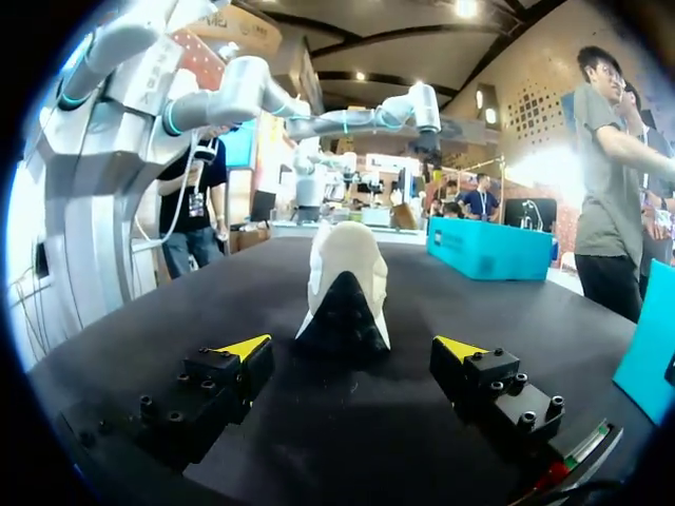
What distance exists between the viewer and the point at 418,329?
0.844 ft

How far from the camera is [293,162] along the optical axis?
60.01 inches

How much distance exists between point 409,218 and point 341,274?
1.549 meters

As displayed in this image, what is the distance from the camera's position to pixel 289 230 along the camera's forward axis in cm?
152.6

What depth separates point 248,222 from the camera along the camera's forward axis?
2099 mm

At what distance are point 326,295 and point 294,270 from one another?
0.318 metres

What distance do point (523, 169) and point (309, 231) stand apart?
19.271ft

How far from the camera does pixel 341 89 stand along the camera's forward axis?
515.2 cm

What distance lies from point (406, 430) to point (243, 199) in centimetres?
404.0

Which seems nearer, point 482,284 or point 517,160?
point 482,284

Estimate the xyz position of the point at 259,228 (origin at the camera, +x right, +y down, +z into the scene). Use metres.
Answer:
(-0.924, -0.310, 2.068)

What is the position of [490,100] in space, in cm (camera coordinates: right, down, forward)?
(385.6, -442.7, 408.5)

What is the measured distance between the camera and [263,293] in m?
0.338

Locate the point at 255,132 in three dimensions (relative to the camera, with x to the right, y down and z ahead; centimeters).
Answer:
(-71.2, -93.4, 132.8)

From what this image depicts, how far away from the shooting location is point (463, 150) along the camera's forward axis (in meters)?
5.457

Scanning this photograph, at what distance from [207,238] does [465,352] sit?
1.505 metres

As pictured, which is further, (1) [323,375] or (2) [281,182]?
(2) [281,182]

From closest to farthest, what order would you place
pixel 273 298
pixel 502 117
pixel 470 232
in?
pixel 273 298
pixel 470 232
pixel 502 117

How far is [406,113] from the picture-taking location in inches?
26.04

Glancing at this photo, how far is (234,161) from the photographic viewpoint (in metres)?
1.322

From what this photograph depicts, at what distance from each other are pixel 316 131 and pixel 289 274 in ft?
2.072

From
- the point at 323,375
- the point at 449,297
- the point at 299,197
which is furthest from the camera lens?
the point at 299,197

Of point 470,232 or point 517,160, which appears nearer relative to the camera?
point 470,232
